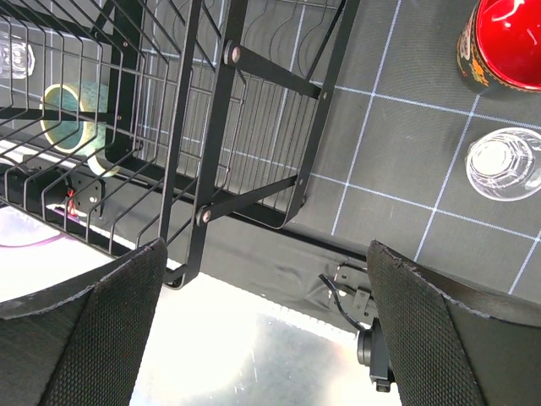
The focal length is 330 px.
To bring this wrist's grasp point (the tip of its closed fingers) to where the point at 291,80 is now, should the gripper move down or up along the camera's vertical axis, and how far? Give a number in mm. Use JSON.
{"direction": "up", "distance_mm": 112}

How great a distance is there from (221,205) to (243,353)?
1.288ft

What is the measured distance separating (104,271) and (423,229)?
370 mm

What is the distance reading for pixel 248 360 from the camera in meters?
0.529

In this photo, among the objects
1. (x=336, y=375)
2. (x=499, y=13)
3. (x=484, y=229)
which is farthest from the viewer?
(x=336, y=375)

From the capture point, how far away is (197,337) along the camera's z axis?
559 millimetres

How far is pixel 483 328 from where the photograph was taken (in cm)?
6.6

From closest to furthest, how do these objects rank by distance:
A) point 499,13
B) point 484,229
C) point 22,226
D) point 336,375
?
point 499,13 < point 484,229 < point 336,375 < point 22,226

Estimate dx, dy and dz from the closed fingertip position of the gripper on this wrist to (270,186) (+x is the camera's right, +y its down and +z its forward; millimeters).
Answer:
(1, -33, 149)

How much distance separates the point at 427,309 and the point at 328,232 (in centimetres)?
34.5

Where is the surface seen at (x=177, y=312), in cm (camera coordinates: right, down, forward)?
(-16.0, 18.7, 56.2)

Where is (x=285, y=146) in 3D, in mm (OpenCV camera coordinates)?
(17, -73, 430)

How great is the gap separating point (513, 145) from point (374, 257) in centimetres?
29.6

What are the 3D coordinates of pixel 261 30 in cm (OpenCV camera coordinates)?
(-1.3, -21.3, 40.8)

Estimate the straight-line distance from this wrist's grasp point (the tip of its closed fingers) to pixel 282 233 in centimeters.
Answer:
31.2

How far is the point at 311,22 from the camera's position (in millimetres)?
384

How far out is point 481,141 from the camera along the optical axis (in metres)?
0.316

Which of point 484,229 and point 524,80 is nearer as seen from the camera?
point 524,80

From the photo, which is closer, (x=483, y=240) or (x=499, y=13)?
(x=499, y=13)

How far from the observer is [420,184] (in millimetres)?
379

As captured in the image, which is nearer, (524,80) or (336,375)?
(524,80)

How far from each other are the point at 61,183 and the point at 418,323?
62.5 cm

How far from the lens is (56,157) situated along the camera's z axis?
23.32 inches

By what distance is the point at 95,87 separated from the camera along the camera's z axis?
17.82 inches

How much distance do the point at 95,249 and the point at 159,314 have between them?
385mm

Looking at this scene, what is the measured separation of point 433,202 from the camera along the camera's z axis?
37.8 cm

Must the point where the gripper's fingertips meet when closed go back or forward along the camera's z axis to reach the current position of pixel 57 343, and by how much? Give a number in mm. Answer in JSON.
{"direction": "back", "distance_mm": 78}
